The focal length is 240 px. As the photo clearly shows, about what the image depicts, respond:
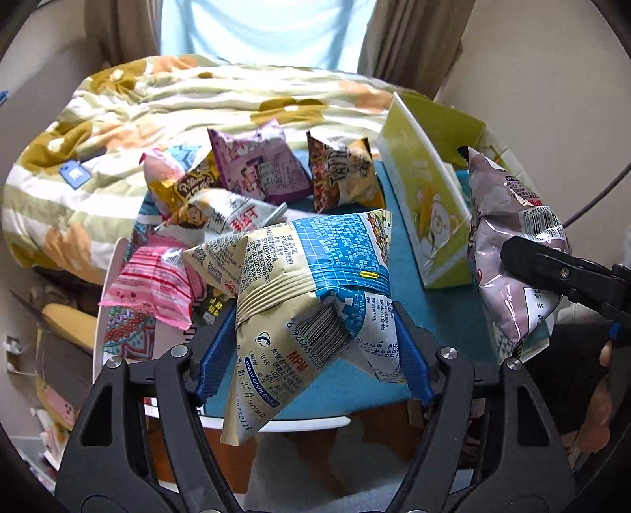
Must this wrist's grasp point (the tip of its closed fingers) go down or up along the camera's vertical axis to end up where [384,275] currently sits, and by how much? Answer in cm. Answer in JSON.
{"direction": "up", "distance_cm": 2.0}

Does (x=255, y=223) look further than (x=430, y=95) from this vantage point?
No

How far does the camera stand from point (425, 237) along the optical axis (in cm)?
29.0

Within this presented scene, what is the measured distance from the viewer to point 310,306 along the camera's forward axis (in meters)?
0.09

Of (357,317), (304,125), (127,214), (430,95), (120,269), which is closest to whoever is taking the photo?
(357,317)

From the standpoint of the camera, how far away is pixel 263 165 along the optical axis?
0.28 metres

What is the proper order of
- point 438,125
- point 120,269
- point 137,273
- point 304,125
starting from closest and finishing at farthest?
point 137,273 → point 120,269 → point 438,125 → point 304,125

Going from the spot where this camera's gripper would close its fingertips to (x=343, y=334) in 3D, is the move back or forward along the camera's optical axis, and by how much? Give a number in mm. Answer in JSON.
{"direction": "back", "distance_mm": 28}

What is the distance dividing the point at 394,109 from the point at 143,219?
41.6 cm

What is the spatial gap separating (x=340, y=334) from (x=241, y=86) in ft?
3.19

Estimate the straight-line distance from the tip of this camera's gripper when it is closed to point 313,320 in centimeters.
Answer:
3.7

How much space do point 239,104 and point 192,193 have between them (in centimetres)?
64.8

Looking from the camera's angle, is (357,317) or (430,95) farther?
(430,95)

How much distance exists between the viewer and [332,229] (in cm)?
12.0

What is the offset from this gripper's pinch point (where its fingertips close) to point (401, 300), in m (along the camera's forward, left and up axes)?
(0.153, -0.106, -0.037)

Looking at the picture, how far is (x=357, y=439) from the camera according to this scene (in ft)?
2.26

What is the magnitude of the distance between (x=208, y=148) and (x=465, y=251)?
0.41 metres

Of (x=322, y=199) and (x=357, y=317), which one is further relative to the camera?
(x=322, y=199)

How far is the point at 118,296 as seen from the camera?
176mm

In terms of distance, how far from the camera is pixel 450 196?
23.1 cm

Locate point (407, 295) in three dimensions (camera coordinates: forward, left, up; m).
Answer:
(0.288, -0.116, -0.067)

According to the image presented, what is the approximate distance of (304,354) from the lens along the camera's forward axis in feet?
0.31

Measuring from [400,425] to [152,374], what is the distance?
1.05 metres

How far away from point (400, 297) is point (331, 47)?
1480mm

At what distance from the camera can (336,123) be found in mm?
730

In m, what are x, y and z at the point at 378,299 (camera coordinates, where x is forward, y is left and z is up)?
(0.101, -0.027, -0.025)

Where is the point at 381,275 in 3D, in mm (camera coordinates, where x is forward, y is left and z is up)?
(109, -30, -15)
